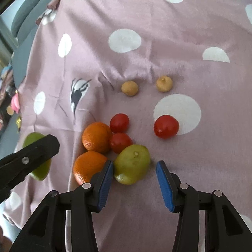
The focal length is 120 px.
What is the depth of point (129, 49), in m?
0.191
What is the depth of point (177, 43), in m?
0.189
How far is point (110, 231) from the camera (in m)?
0.103
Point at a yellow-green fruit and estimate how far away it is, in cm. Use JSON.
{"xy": [132, 163], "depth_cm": 10.3}
